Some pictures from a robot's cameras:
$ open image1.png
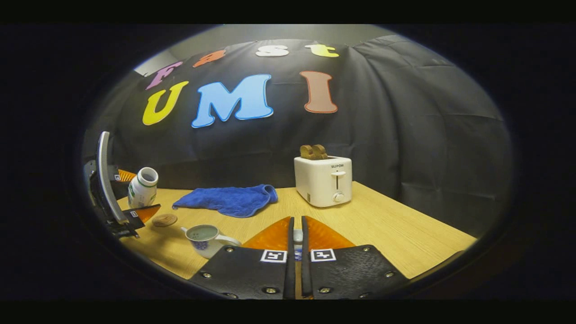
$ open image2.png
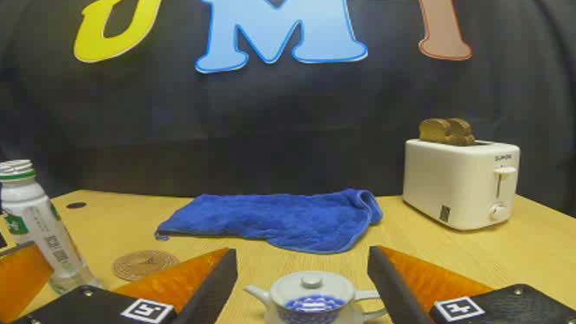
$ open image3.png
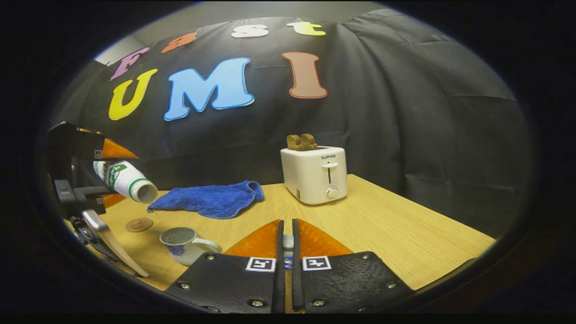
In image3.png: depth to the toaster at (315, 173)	362 mm.
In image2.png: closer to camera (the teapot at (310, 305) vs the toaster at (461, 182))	The teapot.
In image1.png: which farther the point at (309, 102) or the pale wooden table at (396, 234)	The point at (309, 102).
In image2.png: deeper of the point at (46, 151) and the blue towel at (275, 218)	The point at (46, 151).
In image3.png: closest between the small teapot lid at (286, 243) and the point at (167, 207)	The small teapot lid at (286, 243).
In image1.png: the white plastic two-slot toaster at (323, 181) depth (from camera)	356 mm.
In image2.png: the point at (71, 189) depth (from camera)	649 mm.
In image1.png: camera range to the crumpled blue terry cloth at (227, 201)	438 mm.
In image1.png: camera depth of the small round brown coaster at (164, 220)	300 mm.
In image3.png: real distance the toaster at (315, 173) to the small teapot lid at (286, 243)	269 mm.
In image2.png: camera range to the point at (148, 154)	653 mm.
